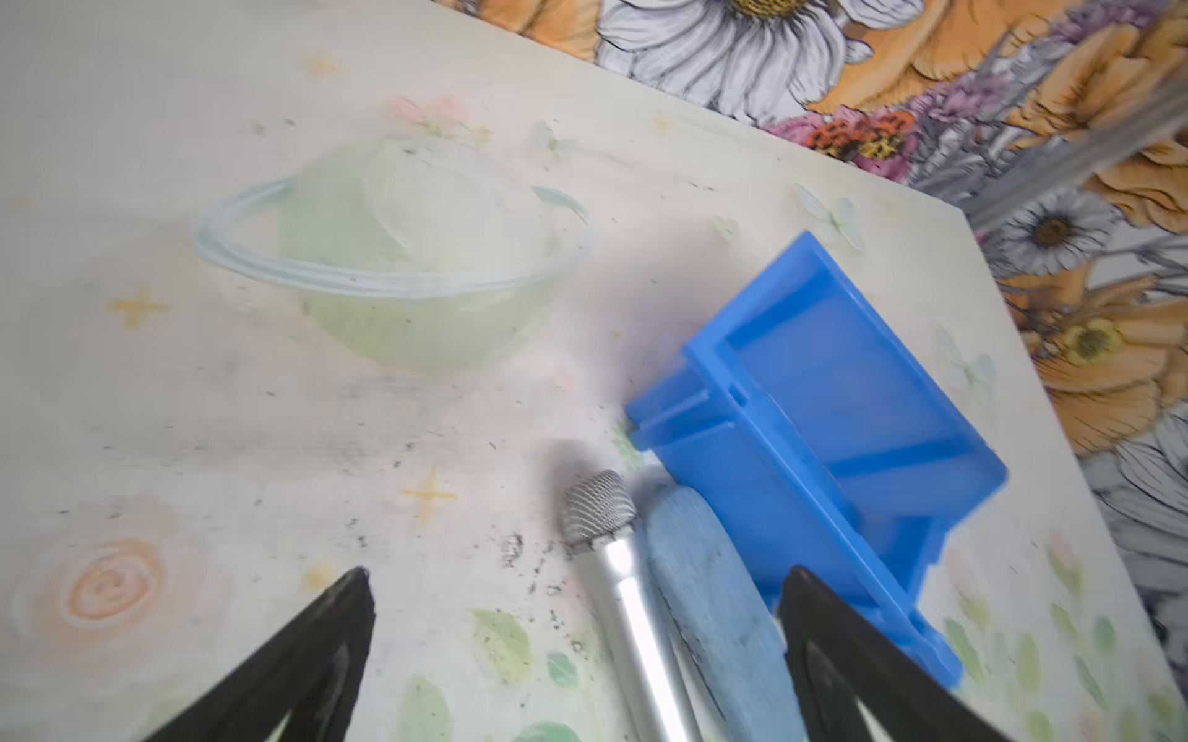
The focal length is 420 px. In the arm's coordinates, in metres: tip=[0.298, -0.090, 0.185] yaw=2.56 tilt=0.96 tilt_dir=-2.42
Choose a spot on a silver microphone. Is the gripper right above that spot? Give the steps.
Silver microphone: pixel (617, 579)
Spot straight below the gripper: (473, 583)
Offset right in the picture ≈ 0.075 m
Offset up in the picture ≈ 0.002 m
Picture right, in the arm's axes = (cos(yaw), sin(yaw)) = (cos(2.56), sin(2.56)) = (-0.836, 0.549)
Picture up, in the arm's axes = (-sin(yaw), cos(yaw)) = (-0.549, -0.836)
Move = offset right × picture right + offset up × picture up = 0.075 × (-0.836, 0.549) + 0.002 × (-0.549, -0.836) = (-0.064, 0.040) m
Target = tip + move = (0.298, -0.090) + (-0.064, 0.040) = (0.234, -0.050) m
Distance to move = √((-0.064)² + 0.040²) = 0.075 m
Lined up (within 0.02 m)? 0.075 ≥ 0.02, so no
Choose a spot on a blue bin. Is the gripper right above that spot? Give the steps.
Blue bin: pixel (803, 385)
Spot straight below the gripper: (473, 583)
Offset right in the picture ≈ 0.253 m
Offset up in the picture ≈ 0.135 m
Picture right, in the arm's axes = (cos(yaw), sin(yaw)) = (cos(2.56), sin(2.56)) = (-0.836, 0.549)
Picture up, in the arm's axes = (-sin(yaw), cos(yaw)) = (-0.549, -0.836)
Move = offset right × picture right + offset up × picture up = 0.253 × (-0.836, 0.549) + 0.135 × (-0.549, -0.836) = (-0.286, 0.026) m
Target = tip + move = (0.298, -0.090) + (-0.286, 0.026) = (0.012, -0.064) m
Distance to move = √((-0.286)² + 0.026²) = 0.287 m
Lined up (within 0.02 m)? 0.287 ≥ 0.02, so no
